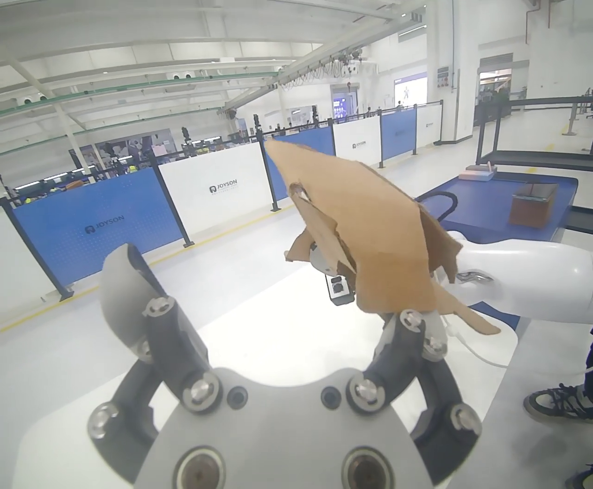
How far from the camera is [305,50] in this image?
5954 mm

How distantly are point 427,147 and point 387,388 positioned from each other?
7100 millimetres

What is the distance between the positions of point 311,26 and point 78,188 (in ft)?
20.565

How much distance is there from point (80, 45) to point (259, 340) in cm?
586.0

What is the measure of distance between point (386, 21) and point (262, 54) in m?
3.111

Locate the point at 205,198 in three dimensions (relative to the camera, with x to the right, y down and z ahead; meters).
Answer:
(-1.170, -0.667, 3.164)

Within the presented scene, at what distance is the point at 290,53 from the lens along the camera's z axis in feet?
19.188

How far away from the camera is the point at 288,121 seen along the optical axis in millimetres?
5763

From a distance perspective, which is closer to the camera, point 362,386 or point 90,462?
point 362,386

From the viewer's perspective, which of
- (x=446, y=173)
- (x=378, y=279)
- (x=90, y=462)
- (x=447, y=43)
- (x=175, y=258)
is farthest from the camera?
(x=447, y=43)

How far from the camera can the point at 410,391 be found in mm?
395

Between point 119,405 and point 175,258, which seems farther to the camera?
point 175,258

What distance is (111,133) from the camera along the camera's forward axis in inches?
188.00

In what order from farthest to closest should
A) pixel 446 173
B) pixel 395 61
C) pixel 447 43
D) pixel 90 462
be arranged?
pixel 395 61
pixel 447 43
pixel 446 173
pixel 90 462

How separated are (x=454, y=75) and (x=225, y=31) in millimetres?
5062

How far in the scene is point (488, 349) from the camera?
0.427 metres

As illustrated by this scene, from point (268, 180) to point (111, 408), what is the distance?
3662 millimetres

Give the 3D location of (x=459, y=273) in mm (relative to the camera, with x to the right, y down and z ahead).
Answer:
(233, 39, 292)

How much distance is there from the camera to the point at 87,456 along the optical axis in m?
0.377

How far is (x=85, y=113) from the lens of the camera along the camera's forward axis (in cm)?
453.6

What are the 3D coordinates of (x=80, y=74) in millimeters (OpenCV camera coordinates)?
(-4105, -3368, 3943)

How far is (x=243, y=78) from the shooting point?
559.7 cm

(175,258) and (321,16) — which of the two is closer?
(175,258)
